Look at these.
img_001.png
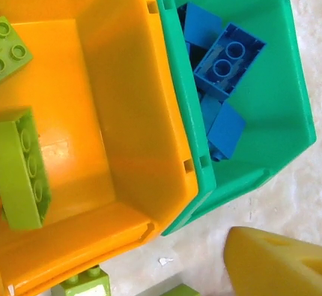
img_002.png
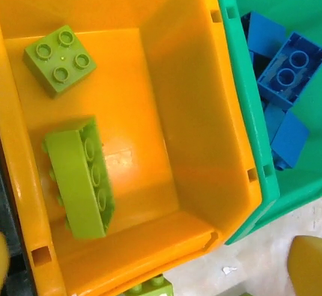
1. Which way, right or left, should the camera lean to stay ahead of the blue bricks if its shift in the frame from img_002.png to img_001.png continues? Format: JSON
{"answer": "left"}
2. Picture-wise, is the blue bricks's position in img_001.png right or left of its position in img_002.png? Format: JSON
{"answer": "left"}
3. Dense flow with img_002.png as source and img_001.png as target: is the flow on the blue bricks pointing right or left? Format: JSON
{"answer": "left"}
